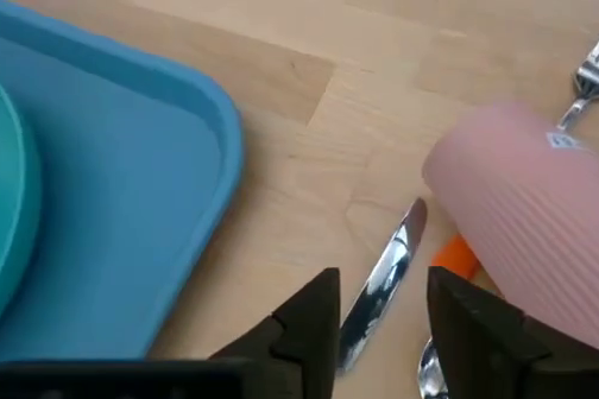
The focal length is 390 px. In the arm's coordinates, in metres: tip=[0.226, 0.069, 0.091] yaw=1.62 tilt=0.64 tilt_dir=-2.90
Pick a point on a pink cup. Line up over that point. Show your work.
Pink cup: at (569, 248)
Where the gripper would land: (391, 300)
Gap right in the picture ≈ 0.070 m
Gap up in the picture ≈ 0.015 m
Picture right, in the arm's axes = (cos(yaw), sin(yaw)) = (cos(1.62), sin(1.62)) = (-0.049, 0.999)
Picture up, in the arm's axes = (-sin(yaw), cos(yaw)) = (-0.999, -0.049)
Move = gap right × picture right + gap up × picture up = 0.070 × (-0.049, 0.999) + 0.015 × (-0.999, -0.049) = (-0.018, 0.069) m
New position = tip + move = (0.226, 0.069) + (-0.018, 0.069) = (0.208, 0.138) m
Length of the move = √((-0.018)² + 0.069²) = 0.071 m
Lined up already (within 0.02 m)? 0.071 ≥ 0.02, so no
